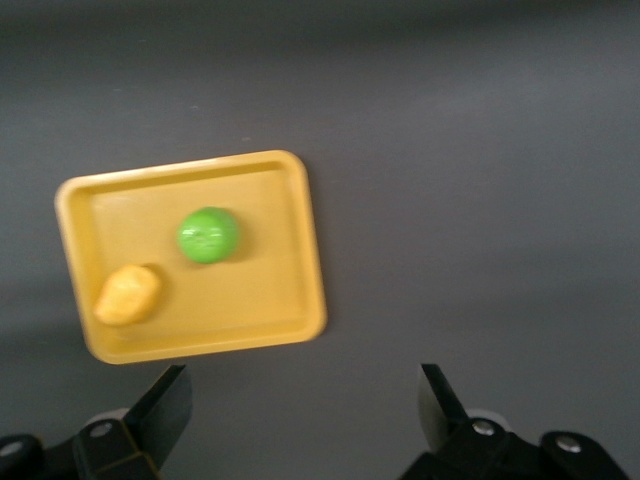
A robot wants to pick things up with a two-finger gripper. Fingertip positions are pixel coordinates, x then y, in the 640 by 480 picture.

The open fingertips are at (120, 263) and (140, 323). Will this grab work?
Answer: Yes

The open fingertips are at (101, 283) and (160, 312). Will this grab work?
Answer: Yes

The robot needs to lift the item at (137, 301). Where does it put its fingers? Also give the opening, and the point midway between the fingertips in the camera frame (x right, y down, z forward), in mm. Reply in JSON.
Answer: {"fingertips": [[104, 283], [160, 307]], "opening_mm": 83, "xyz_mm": [-263, 74, 533]}

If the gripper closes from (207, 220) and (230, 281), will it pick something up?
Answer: No

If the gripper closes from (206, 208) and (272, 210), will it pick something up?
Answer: No

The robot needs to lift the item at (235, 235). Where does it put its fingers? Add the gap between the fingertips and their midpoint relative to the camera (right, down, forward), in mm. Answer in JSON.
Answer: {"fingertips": [[194, 203], [225, 265]], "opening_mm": 90, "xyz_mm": [-148, -9, 512]}

